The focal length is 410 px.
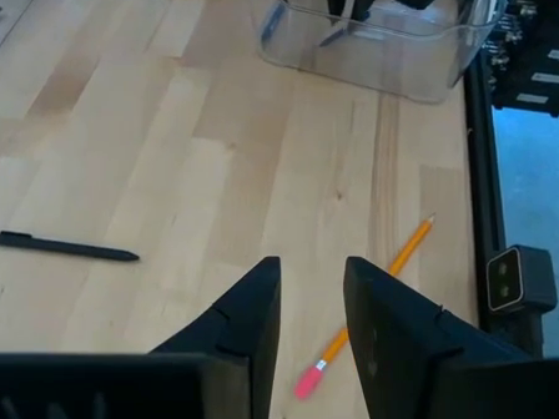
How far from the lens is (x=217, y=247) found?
0.363m

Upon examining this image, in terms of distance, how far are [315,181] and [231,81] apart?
165 mm

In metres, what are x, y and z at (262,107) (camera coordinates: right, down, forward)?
(-0.019, -0.112, 0.446)

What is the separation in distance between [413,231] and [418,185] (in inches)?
2.07

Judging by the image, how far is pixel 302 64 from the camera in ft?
1.547

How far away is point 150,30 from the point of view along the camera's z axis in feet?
1.674

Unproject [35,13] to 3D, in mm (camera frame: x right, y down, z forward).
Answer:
(-323, -260, 526)

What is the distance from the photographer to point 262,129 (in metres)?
0.432

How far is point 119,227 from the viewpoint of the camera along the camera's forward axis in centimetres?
37.2

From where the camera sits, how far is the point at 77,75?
0.469m

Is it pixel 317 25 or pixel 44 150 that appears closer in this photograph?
pixel 44 150

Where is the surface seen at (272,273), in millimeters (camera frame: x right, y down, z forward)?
(-2, 15, 94)

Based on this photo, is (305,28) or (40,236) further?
(305,28)

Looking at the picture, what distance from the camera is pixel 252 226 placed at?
374 mm

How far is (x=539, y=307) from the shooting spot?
288 mm

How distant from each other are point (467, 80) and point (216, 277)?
370 mm

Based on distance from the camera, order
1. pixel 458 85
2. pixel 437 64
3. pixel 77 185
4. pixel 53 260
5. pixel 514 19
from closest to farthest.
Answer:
pixel 53 260
pixel 77 185
pixel 437 64
pixel 458 85
pixel 514 19

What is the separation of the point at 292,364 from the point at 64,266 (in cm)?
21.5

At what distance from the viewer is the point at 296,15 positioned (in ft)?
1.464

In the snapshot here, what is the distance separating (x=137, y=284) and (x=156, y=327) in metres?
0.042

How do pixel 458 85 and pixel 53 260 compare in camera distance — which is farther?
pixel 458 85

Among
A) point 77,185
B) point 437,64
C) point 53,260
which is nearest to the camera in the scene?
point 53,260

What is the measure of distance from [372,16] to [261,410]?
1.784 feet
